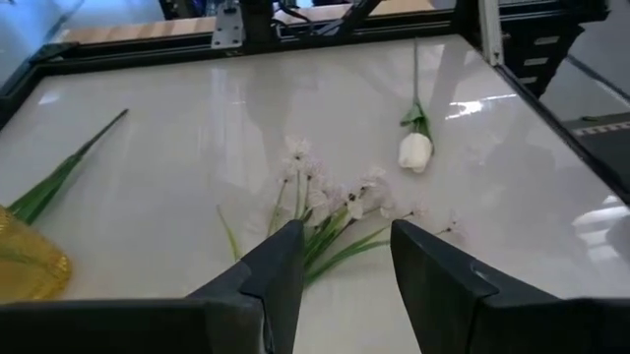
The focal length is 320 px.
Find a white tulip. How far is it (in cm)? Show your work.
Location: (416, 147)
Edges: (408, 167), (421, 133)
Apparent span = √((421 - 408)² + (167 - 133)²) = 36 px
Physical span ≈ 4.2 cm
Distance from the camera = focal length · physical span / apparent span = 320 · 4.2 / 36 = 37.3 cm
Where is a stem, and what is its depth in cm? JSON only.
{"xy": [274, 216], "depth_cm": 33.4}
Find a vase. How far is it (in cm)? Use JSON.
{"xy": [35, 266], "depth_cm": 26.1}
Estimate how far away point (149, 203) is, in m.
0.348
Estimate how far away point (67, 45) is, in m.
0.554
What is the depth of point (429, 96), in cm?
46.6
